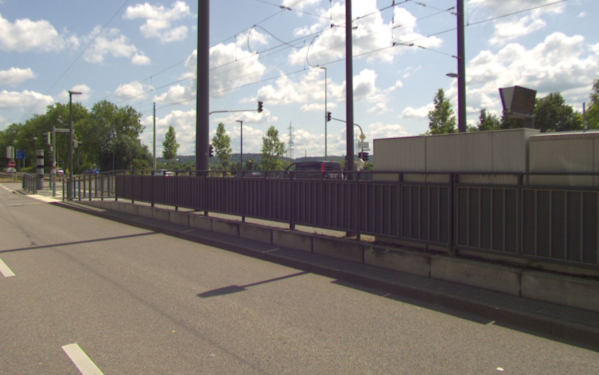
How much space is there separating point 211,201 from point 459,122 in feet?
40.7

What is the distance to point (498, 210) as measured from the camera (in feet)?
16.6

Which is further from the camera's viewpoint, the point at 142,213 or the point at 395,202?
the point at 142,213

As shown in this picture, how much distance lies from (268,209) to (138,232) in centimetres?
407

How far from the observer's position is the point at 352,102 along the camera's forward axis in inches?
266

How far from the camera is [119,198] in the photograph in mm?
13519

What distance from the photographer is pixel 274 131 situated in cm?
5769

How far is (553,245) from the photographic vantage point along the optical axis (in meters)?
4.66

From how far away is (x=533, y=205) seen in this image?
15.6 feet

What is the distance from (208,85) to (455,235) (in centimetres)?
722

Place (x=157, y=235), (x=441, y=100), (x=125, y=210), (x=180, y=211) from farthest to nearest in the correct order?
(x=441, y=100) > (x=125, y=210) > (x=180, y=211) > (x=157, y=235)

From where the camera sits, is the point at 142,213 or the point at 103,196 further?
the point at 103,196

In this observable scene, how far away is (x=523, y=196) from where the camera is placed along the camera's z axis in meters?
4.78

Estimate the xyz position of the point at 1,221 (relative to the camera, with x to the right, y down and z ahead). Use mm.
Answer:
(-9025, 996, 13002)

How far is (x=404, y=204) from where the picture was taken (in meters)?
5.84

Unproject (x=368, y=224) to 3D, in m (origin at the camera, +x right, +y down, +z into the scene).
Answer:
(0.93, 0.49, 6.33)

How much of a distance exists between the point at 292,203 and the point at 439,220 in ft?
8.63

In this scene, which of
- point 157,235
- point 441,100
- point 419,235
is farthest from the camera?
point 441,100

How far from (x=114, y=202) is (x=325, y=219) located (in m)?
9.29

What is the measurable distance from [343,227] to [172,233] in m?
4.32

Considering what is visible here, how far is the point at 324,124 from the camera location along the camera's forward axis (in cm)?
4910

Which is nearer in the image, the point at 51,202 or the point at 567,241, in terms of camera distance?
the point at 567,241

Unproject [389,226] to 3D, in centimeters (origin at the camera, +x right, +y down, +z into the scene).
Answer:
(115, 49, 604)
